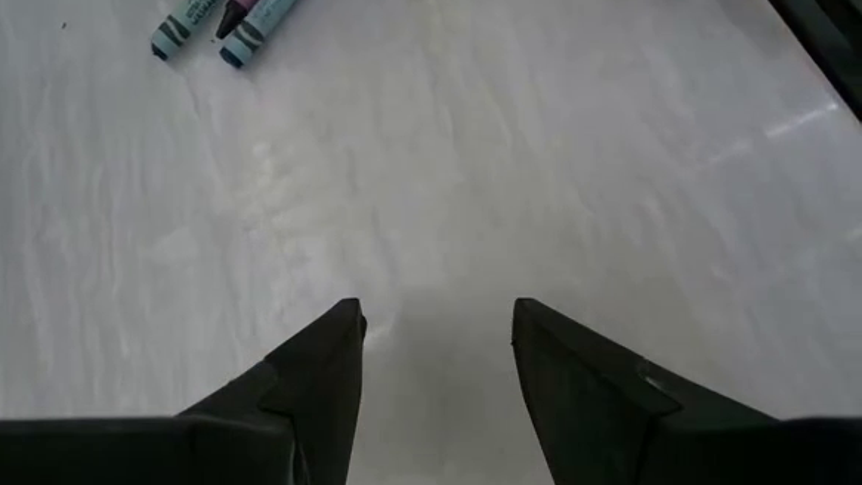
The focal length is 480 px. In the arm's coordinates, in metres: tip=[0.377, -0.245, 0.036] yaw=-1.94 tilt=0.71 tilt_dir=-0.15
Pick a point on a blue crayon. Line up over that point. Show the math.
Blue crayon: pixel (249, 36)
Spot straight below the gripper: (447, 338)
Error right in the image ≈ -0.063 m
Error up in the image ≈ 0.101 m
Image right, in the arm's axes = (cos(yaw), sin(yaw)) = (cos(-1.94), sin(-1.94)) = (-0.361, -0.933)
Image up, in the arm's axes = (-sin(yaw), cos(yaw)) = (0.933, -0.361)
Move = error right × image right + error up × image up = -0.063 × (-0.361, -0.933) + 0.101 × (0.933, -0.361) = (0.117, 0.022) m
Goal = tip + move = (0.377, -0.245) + (0.117, 0.022) = (0.494, -0.223) m
Distance to move = √(0.117² + 0.022²) = 0.119 m
Already lined up (within 0.02 m)? 0.119 ≥ 0.02, so no
